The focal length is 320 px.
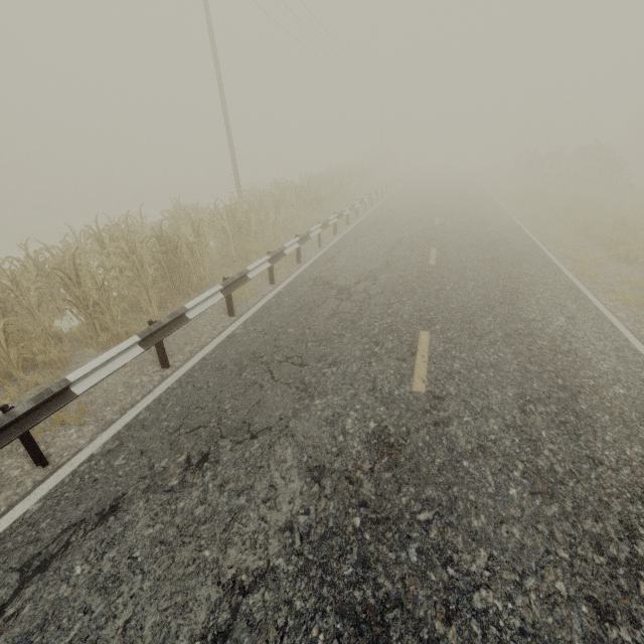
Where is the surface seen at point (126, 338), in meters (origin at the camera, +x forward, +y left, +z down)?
(6.25, 3.80, 0.32)

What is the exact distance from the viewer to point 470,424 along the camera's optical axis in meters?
3.96

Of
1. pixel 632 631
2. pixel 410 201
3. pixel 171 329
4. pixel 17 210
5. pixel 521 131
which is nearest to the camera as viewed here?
pixel 632 631

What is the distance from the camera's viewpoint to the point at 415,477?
10.9 ft

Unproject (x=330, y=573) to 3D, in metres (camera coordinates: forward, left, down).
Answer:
(2.58, -0.07, 2.01)

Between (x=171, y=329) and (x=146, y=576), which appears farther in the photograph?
(x=171, y=329)

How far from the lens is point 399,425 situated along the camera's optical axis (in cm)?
394

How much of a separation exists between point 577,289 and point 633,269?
364 centimetres

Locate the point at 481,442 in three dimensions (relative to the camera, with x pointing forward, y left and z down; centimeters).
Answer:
(371, -184, 139)

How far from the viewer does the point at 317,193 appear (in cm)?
1706

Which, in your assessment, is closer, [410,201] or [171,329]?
[171,329]

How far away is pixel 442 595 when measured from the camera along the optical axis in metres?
2.44

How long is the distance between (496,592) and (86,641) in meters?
3.01

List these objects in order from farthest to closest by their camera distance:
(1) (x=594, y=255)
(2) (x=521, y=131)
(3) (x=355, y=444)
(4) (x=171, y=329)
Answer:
(2) (x=521, y=131) → (1) (x=594, y=255) → (4) (x=171, y=329) → (3) (x=355, y=444)

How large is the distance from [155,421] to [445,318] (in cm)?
529

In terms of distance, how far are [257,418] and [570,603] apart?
3303 mm

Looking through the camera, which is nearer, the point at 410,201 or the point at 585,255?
the point at 585,255

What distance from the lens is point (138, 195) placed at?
31.5 m

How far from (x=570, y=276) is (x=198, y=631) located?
10584mm

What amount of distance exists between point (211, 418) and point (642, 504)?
183 inches

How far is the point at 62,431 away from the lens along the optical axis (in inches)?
169
